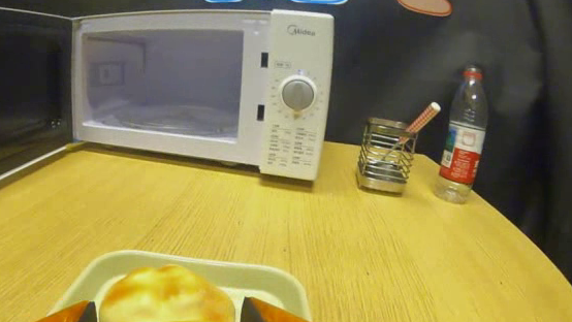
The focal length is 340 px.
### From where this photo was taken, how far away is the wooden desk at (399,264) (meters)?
0.308 m

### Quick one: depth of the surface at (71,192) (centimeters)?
35.7 cm

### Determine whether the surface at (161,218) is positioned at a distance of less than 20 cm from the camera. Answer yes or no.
no

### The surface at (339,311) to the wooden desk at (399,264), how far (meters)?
0.103 m

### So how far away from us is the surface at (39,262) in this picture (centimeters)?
21.2 cm

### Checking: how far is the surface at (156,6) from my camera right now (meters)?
0.730 m

